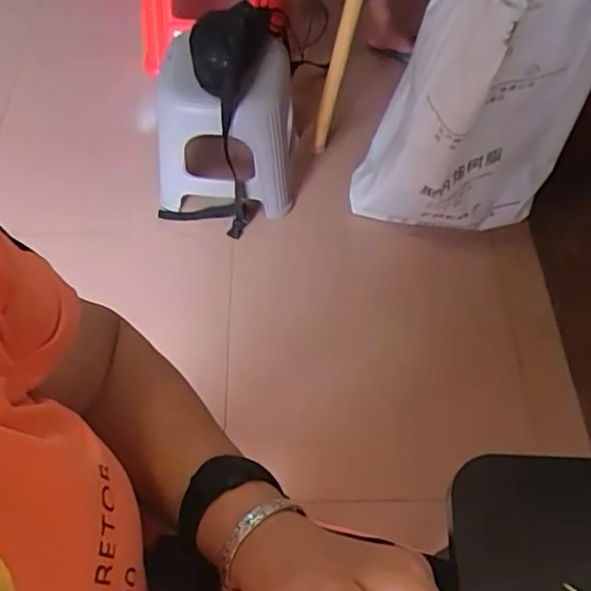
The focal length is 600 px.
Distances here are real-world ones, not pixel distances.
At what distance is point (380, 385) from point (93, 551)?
1100 mm

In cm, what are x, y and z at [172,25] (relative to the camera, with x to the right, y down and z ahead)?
(-30.3, -66.6, 148.9)

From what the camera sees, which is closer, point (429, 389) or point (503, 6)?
point (503, 6)

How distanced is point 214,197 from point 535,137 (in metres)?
0.686

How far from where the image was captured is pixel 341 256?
1.330 m

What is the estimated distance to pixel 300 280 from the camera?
1.377m

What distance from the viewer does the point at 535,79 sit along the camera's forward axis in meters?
1.056

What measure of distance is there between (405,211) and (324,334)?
1.099ft

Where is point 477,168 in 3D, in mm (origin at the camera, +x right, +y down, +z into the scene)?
(367, -257, 1222)

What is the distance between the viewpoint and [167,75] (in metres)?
1.192

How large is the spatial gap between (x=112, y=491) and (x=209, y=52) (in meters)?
1.069

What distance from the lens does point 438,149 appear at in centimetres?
105.0

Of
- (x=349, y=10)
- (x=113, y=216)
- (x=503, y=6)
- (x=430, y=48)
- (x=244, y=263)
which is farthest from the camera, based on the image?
(x=113, y=216)

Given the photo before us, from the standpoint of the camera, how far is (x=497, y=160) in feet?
4.033

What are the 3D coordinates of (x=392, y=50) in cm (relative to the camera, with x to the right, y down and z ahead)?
(26.9, -68.1, 168.0)

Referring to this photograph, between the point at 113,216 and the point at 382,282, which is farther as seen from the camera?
the point at 113,216

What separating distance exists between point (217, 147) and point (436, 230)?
52.6cm

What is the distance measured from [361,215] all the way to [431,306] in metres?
0.310

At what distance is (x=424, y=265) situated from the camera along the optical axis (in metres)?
1.282

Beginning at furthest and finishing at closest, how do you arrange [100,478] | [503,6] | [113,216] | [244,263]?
[113,216]
[244,263]
[503,6]
[100,478]

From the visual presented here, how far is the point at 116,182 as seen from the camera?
216.6cm

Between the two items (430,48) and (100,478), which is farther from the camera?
(430,48)

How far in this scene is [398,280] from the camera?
1.275 metres
